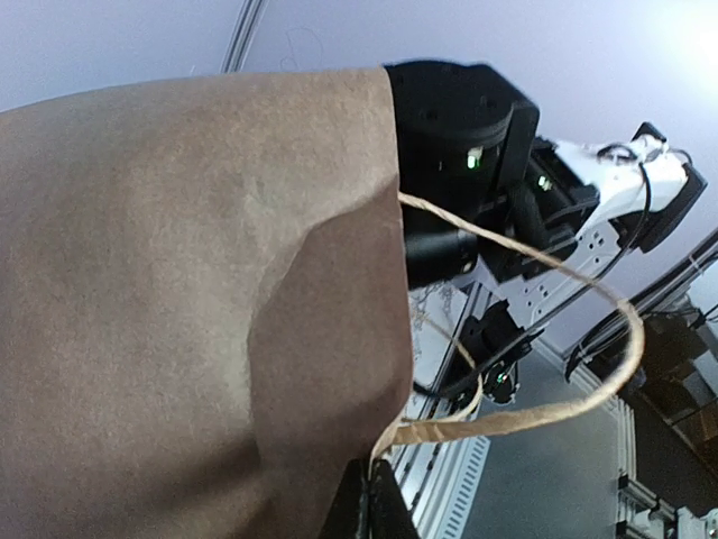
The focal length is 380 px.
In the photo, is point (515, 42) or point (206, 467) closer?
point (206, 467)

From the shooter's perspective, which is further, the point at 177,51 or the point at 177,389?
the point at 177,51

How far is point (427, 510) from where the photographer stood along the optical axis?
1.360ft

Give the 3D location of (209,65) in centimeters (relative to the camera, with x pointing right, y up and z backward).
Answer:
(-34.3, 46.0, -69.3)

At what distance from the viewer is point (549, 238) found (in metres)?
0.190

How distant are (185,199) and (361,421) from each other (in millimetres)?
80

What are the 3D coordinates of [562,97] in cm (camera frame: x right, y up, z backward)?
(32.9, 30.0, -52.8)

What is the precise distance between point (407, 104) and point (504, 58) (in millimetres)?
554

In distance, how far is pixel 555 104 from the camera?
0.540 meters

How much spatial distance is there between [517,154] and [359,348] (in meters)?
0.107

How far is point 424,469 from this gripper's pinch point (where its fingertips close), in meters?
0.419

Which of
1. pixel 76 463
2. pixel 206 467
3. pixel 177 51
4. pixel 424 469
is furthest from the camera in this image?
pixel 177 51

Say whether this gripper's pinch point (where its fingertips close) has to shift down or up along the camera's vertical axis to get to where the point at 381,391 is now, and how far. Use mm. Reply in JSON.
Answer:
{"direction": "up", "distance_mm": 22}

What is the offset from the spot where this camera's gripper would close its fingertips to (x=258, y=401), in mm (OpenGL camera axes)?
(-32, 17, -11)

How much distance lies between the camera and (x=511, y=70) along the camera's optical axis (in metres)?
0.542

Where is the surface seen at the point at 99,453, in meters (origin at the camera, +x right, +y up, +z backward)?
(-0.072, -0.048, -0.077)

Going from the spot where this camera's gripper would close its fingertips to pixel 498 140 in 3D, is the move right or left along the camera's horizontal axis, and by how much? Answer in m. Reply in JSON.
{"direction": "right", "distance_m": 0.047}

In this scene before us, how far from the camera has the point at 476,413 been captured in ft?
1.810

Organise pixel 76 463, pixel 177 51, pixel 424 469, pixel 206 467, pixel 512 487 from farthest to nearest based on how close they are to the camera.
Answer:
pixel 177 51
pixel 512 487
pixel 424 469
pixel 206 467
pixel 76 463

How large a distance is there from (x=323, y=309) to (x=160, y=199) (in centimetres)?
5.7

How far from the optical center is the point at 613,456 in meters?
0.635

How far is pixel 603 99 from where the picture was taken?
49.8 centimetres

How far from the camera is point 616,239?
1.188 ft

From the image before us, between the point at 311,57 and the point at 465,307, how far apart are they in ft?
1.927

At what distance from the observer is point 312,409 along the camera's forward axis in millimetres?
101

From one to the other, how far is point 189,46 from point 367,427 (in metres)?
0.790

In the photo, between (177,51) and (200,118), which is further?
(177,51)
